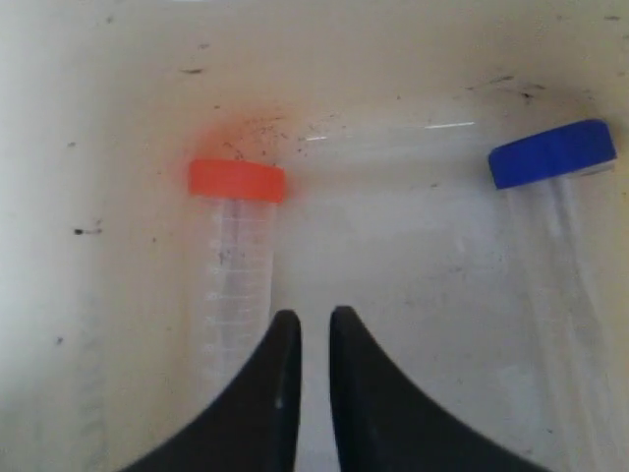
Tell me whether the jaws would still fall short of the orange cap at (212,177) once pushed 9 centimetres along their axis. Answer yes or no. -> no
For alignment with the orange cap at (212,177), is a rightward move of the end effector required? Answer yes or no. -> no
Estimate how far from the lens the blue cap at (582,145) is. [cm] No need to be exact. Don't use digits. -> fourteen centimetres
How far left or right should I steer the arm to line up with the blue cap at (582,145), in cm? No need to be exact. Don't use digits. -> right: eight centimetres
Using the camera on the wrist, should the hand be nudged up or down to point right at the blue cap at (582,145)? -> up
